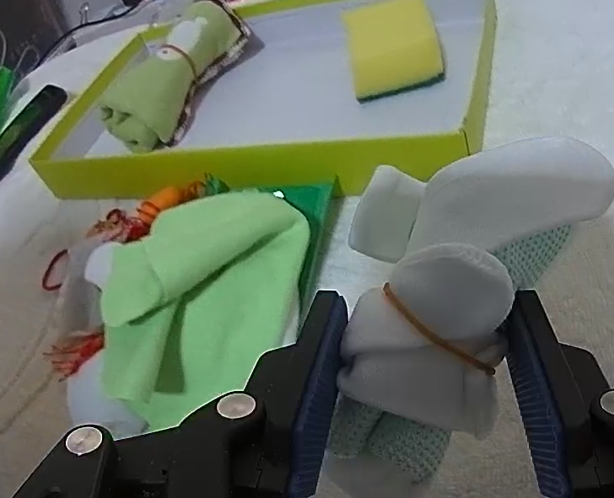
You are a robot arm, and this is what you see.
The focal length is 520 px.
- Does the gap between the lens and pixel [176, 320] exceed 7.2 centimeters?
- yes
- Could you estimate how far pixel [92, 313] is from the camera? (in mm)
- Pixel [92, 313] sits about 235 millimeters away.
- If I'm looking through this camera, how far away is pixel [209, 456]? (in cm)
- That's 7.3 centimeters.
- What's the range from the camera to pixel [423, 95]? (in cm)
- Pixel [423, 95] sits about 24.9 centimeters away.
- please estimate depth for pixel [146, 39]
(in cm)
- It's 38.2 centimeters away.
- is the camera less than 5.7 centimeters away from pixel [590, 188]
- no
